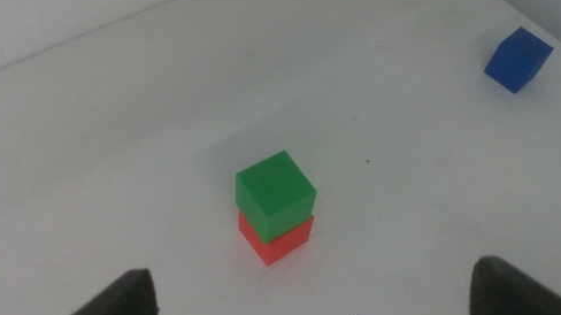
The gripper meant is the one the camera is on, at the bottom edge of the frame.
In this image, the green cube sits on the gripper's left.
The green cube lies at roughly 43.9 cm from the camera.
